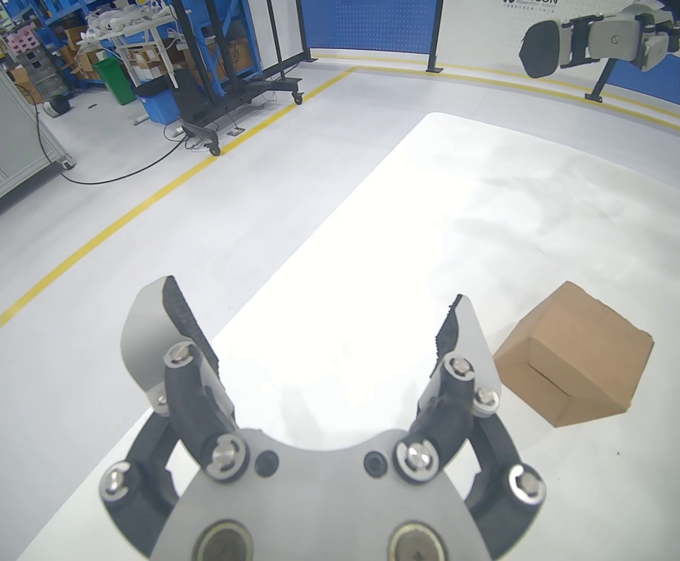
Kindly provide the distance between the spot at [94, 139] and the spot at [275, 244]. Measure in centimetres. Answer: 264.4 centimetres
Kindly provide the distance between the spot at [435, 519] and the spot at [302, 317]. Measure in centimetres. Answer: 26.0 centimetres
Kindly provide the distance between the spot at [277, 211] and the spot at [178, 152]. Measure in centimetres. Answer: 121.9 centimetres
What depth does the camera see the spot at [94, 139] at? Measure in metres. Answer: 2.349 metres
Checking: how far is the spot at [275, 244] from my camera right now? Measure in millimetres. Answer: 1252 millimetres
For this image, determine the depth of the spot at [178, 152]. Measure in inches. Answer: 76.2 inches
